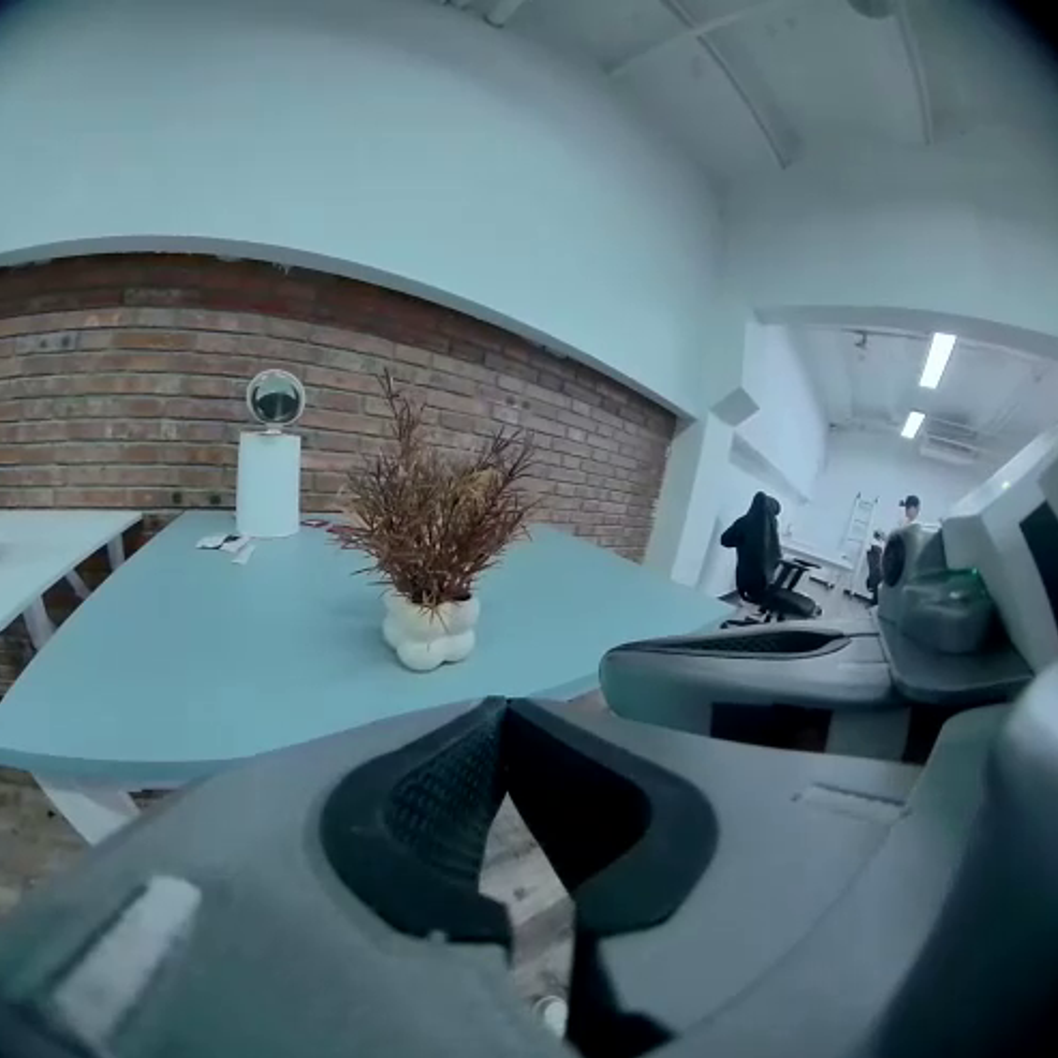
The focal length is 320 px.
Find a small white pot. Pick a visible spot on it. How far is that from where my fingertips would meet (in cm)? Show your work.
Where the fingertips would meet: pixel (520, 693), depth ≈ 11.0 cm
Small white pot: pixel (425, 638), depth ≈ 30.9 cm
Ahead = object depth − fingertip depth = 30.9 − 11.0 = 19.9 cm
Right of the fingertips ≈ -8.0 cm
Down from the fingertips ≈ 3.9 cm
Total distance = √(ahead² + right² + down²) = √(19.9² + (-8.0)² + 3.9²) = 21.8 cm
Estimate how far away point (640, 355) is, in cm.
115.8
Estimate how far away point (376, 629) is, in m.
0.374
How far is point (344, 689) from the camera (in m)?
0.270
